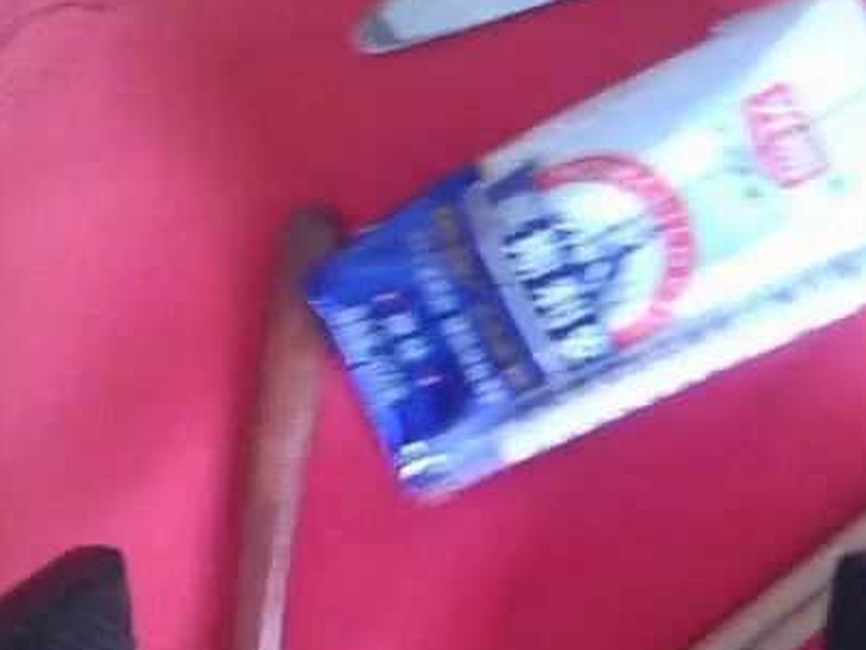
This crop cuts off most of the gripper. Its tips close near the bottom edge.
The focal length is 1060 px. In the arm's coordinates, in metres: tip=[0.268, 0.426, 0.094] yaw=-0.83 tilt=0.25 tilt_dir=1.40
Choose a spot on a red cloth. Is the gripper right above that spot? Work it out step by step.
Red cloth: pixel (83, 131)
Spot straight below the gripper: (535, 470)
Gap right in the picture ~ -0.104 m
Gap up in the picture ~ 0.056 m
Picture right, in the arm's axes = (cos(yaw), sin(yaw)) = (cos(-0.83), sin(-0.83)) = (0.675, -0.738)
Picture up, in the arm's axes = (-sin(yaw), cos(yaw)) = (0.738, 0.675)
Move = gap right * picture right + gap up * picture up = -0.104 * (0.675, -0.738) + 0.056 * (0.738, 0.675) = (-0.029, 0.115) m
Target = tip + move = (0.268, 0.426) + (-0.029, 0.115) = (0.239, 0.541) m
Length of the move = sqrt((-0.029)**2 + 0.115**2) = 0.119 m
Lined up (within 0.02 m)? 0.119 >= 0.02, so no
